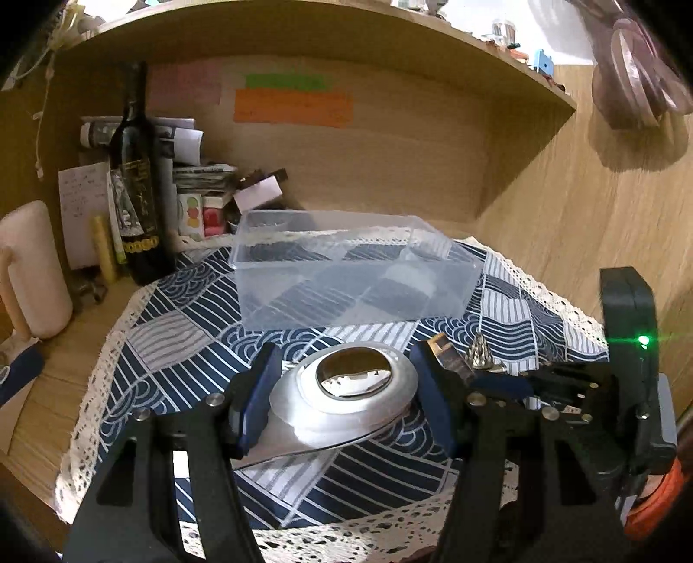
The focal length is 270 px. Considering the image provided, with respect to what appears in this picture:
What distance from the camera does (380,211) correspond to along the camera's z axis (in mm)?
506

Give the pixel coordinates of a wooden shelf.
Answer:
(390,38)

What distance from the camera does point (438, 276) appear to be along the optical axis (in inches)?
10.14

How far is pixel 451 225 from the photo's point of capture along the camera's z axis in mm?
553

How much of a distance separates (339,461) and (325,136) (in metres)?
0.456

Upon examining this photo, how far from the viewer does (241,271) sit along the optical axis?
200 mm

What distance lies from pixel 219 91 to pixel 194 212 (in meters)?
0.222

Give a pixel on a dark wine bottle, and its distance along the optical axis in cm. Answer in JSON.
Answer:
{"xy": [139, 182], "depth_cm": 22.1}

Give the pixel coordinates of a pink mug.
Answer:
(32, 269)

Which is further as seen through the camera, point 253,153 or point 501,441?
point 253,153

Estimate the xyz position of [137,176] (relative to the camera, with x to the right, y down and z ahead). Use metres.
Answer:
(-0.236, -0.118, 0.215)

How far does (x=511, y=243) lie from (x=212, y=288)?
51.5 centimetres

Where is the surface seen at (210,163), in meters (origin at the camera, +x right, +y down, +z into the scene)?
(-0.215, -0.184, 0.354)

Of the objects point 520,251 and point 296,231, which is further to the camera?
point 520,251

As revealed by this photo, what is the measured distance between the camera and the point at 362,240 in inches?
17.02

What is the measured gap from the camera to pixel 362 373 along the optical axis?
0.098 m

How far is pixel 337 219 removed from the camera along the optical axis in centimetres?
37.2

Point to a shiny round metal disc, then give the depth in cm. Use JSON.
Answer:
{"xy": [346, 390], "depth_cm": 9.0}

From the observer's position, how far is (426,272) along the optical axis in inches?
9.84

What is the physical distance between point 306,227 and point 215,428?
1.117ft

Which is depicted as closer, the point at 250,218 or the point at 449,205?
the point at 250,218
